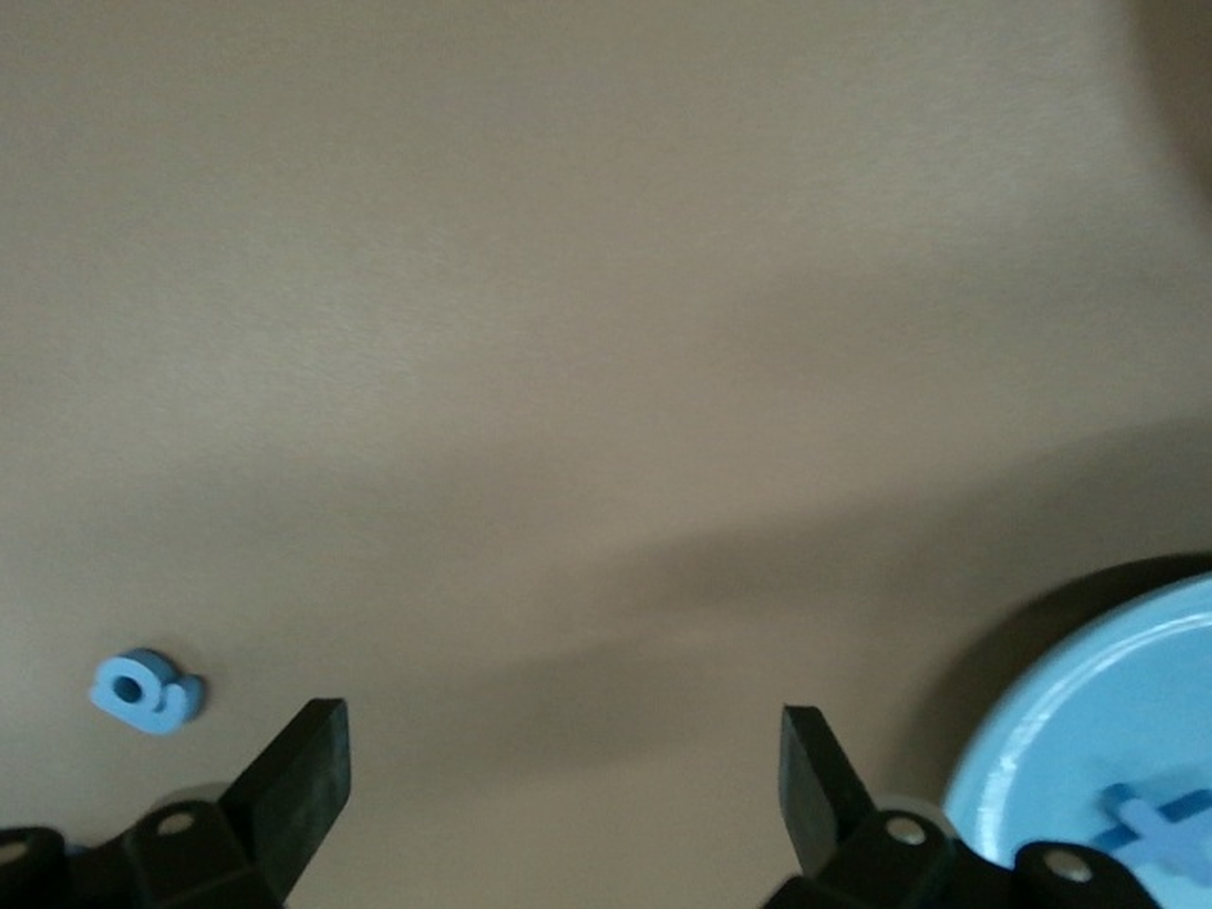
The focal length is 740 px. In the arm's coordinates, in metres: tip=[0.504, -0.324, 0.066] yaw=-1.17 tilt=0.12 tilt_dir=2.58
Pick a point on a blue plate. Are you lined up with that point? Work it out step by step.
Blue plate: at (1091, 756)
Where the gripper would land: (602, 620)
Error right in the picture ≈ 0.150 m
Error up in the picture ≈ -0.039 m
Picture right, in the arm's axes = (cos(yaw), sin(yaw)) = (cos(-1.17), sin(-1.17)) = (0.390, -0.921)
Picture up, in the arm's axes = (-sin(yaw), cos(yaw)) = (0.921, 0.390)
Move = error right × picture right + error up × picture up = 0.150 × (0.390, -0.921) + (-0.039) × (0.921, 0.390) = (0.023, -0.153) m
Goal = tip + move = (0.504, -0.324) + (0.023, -0.153) = (0.527, -0.477) m
Distance to move = √(0.023² + (-0.153)²) = 0.155 m
Lined up (within 0.02 m)? 0.155 ≥ 0.02, so no
